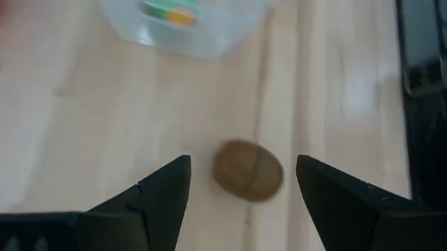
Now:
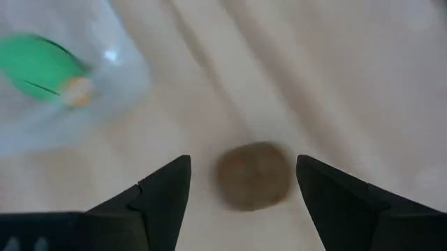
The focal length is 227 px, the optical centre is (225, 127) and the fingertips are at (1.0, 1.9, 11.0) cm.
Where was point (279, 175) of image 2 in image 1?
[271, 176]
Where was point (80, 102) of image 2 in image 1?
[175, 17]
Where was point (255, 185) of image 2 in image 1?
[250, 179]
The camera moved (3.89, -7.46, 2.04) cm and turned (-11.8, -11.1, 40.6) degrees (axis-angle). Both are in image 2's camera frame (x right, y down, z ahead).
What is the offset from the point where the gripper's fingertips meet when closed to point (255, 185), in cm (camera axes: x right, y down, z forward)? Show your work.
In image 1: (250, 179)
Lens distortion: small
Corrected for the turn = (250, 179) rotated by (11.8, 11.1, -40.6) degrees = (305, 91)
Parallax in y = 91 - 185 = -94 px
Pixels from centre = 91 - 127 = -36 px
Depth = (focal length * move down - pixels from centre * move ahead) / parallax = (227 * (-7.46) - (-36) * 2.04) / (-94) = (-1693.42 - (-73.44)) / (-94) = -1619.98 / (-94) = 17.2 cm
Right of the camera = (x - centre x) * depth / focal length = (255 - 225) * 17.2 / 227 = 2.3 cm
Down from the camera = (y - centre y) * depth / focal length = (185 - 127) * 17.2 / 227 = 4.4 cm
Offset = (right, down, depth) - fingertips = (2.3, 4.4, 17.2) - (1.0, 1.9, 11.0) = (1.3, 2.5, 6.2) cm
Between the fingers? no
